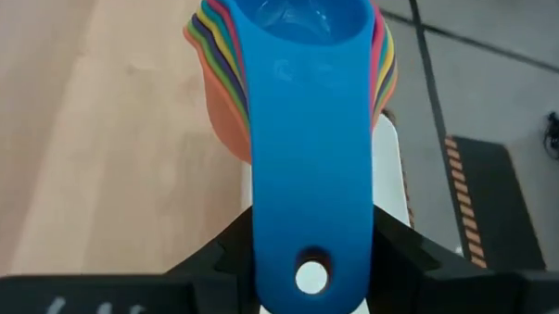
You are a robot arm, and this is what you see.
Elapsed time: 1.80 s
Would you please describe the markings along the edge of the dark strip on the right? It has a row of short tan or light brown bars along its edge.
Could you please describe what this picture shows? A gripper is holding a nested stack of colourful measuring cups by their handles, with a blue one on top, above a light wooden surface and a grey tiled area.
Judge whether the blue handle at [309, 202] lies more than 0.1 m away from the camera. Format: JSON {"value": false}
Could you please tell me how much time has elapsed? 1.80 s
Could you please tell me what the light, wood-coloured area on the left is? A wooden surface
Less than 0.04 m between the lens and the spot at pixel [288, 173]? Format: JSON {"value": false}
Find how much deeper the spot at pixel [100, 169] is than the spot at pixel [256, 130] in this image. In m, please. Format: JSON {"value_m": 0.189}
